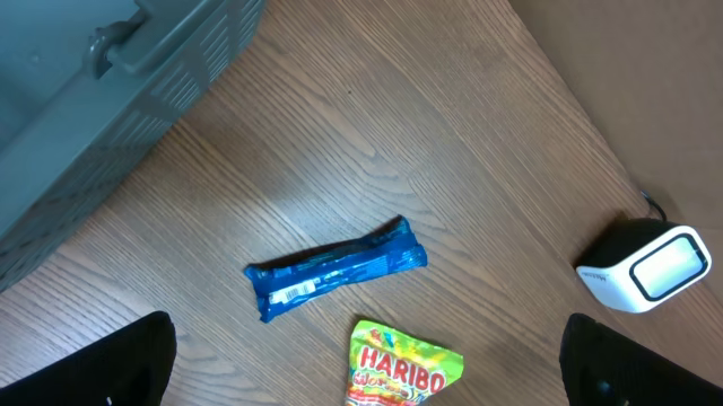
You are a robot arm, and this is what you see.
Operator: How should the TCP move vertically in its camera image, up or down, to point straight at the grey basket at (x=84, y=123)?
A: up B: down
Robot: A
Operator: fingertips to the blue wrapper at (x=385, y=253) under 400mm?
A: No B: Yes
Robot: B
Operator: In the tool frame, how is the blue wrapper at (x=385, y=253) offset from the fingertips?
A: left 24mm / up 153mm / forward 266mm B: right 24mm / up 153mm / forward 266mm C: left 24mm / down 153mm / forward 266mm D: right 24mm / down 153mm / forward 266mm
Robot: D
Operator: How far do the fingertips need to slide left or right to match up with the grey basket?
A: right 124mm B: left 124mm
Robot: B
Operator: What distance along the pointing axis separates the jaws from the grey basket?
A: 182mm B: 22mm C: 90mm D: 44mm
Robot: C
